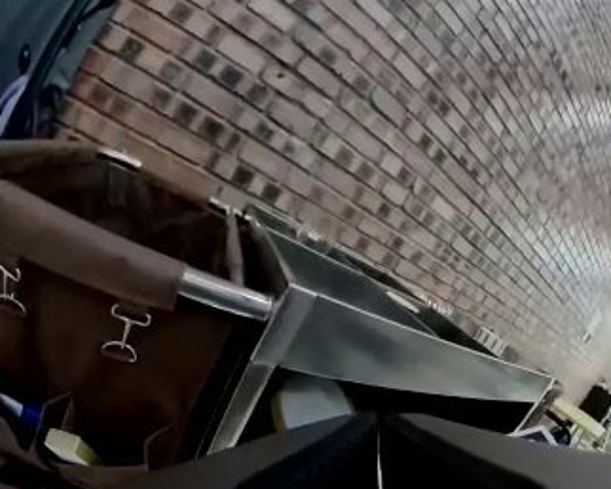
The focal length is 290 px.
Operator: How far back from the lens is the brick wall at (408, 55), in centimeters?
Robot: 68
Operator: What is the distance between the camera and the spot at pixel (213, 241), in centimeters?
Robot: 61
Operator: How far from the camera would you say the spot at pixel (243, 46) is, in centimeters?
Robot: 60
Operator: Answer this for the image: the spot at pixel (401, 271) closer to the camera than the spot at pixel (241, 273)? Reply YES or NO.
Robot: NO.
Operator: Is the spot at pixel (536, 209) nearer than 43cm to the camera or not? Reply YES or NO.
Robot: NO.
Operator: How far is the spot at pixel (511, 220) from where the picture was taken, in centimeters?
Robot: 97
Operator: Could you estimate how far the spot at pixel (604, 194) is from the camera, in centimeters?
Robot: 115
